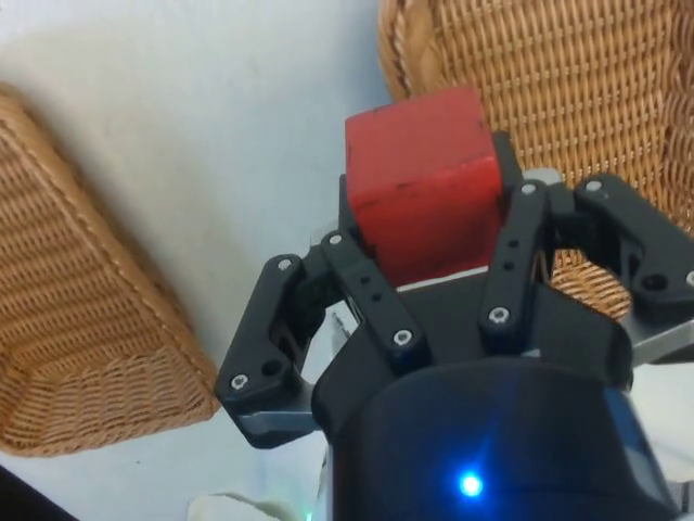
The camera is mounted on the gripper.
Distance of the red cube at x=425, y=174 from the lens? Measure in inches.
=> Somewhere near 7.3 inches.
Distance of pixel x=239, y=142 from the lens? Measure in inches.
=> Somewhere near 16.4 inches.
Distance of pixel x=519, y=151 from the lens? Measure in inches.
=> Somewhere near 16.3 inches.
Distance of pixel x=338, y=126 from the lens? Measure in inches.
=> Somewhere near 16.2 inches.
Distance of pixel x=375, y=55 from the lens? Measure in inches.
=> Somewhere near 15.0 inches.
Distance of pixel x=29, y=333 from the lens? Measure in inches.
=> Somewhere near 20.1 inches.
